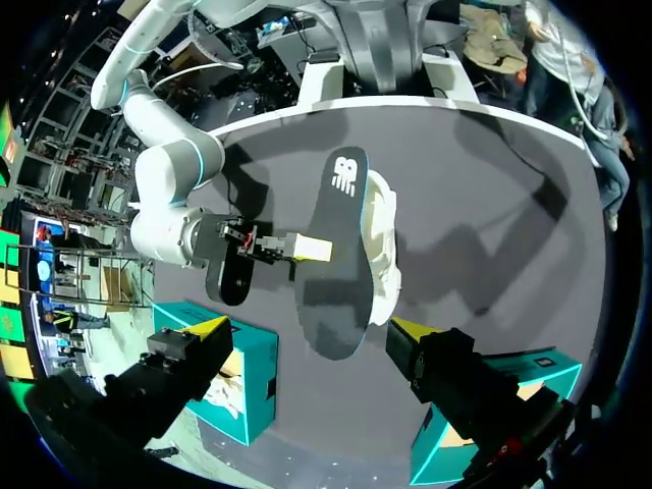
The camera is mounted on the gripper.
I'd like to know the distance between the dark insole at (336,255) and the spot at pixel (299,155).
a: 18.0 cm b: 8.2 cm c: 39.5 cm
c
is the dark insole at (336,255) closer than 39 cm to the camera
a: Yes b: No
a
camera to the spot at pixel (344,227) distance pls
a: 23.9 cm b: 35.3 cm
a
How much farther away does the spot at pixel (198,316) sit than the spot at pixel (448,315)?
a: 6.2 cm b: 23.5 cm c: 12.1 cm d: 45.7 cm
c
Depth to the spot at pixel (281,146), please.
a: 79.7 cm b: 55.9 cm
b
what is distance of the spot at pixel (285,275) to the camera
a: 50.1 cm b: 31.4 cm
a
